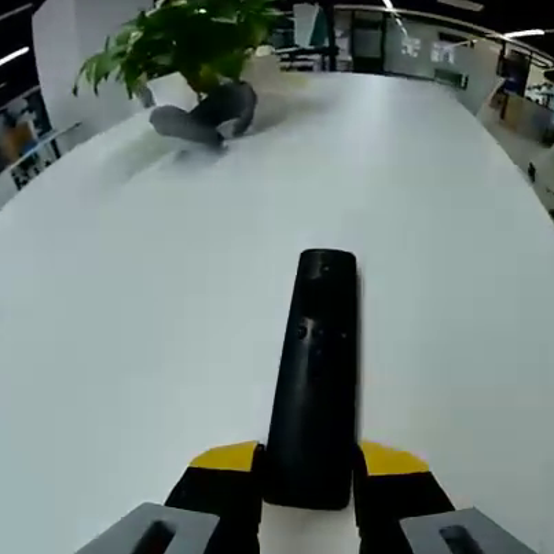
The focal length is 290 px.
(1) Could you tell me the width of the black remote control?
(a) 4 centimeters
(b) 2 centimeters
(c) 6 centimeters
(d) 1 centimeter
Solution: a
